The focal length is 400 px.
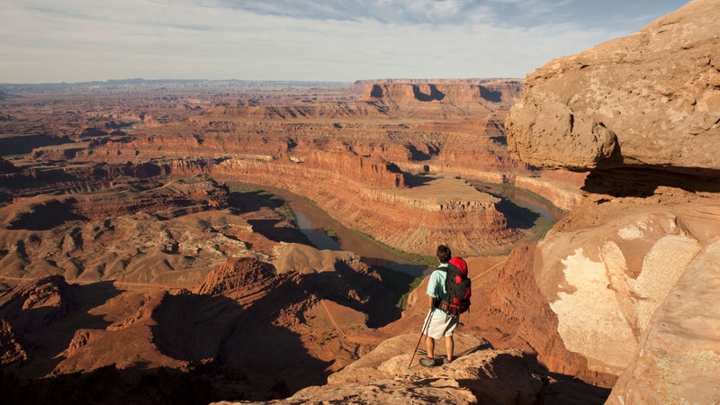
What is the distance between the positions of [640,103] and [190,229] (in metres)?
41.4

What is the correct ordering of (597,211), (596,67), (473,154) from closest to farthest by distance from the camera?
(596,67) → (597,211) → (473,154)

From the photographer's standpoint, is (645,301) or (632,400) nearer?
(632,400)

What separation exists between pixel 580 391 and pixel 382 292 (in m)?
21.6

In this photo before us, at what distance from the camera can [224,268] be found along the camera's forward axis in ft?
83.4

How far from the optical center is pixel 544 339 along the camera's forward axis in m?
16.6

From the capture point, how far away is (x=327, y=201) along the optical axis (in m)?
59.0

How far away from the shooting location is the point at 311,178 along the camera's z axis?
2613 inches

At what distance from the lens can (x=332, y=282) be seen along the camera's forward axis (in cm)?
2927

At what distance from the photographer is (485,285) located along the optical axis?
22781 mm

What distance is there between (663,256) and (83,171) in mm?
71913

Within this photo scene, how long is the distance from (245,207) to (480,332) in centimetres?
4434

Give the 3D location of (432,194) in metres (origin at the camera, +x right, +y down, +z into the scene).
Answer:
(8.62, -0.91, 47.81)

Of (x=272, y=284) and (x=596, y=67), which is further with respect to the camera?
(x=272, y=284)

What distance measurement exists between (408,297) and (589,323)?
24129mm

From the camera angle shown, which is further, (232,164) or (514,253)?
(232,164)

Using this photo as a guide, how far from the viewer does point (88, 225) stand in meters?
40.6

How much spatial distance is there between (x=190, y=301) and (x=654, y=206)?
22.1 meters

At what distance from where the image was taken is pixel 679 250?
610cm

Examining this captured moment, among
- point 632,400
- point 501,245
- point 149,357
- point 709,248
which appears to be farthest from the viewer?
point 501,245

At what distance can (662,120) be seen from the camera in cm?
558

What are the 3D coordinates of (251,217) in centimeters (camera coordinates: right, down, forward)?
(-1389, 190, 5147)

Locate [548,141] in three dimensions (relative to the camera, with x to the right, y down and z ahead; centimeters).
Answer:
(297, -96, 632)
